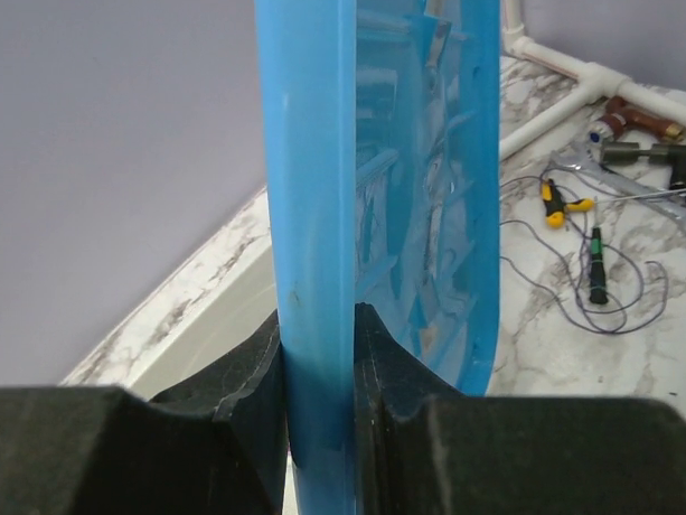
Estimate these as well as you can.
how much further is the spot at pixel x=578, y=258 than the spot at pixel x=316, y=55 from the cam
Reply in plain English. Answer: The range offset of the spot at pixel x=578, y=258 beyond the spot at pixel x=316, y=55 is 43.1 centimeters.
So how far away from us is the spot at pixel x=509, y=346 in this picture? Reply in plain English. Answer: The spot at pixel x=509, y=346 appears at a camera distance of 48.5 centimeters.
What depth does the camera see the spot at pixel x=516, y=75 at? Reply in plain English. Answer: From where the picture was taken, the spot at pixel x=516, y=75 is about 72.1 centimeters away.
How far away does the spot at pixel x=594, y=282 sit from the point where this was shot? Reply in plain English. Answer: The depth of the spot at pixel x=594, y=282 is 47.5 centimeters.
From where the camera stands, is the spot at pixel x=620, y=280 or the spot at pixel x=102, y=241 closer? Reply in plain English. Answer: The spot at pixel x=620, y=280 and the spot at pixel x=102, y=241 differ in depth, and the closer of them is the spot at pixel x=620, y=280.
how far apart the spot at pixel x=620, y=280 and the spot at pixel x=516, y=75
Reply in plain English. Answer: Measured point to point, the spot at pixel x=620, y=280 and the spot at pixel x=516, y=75 are 40.8 centimeters apart.
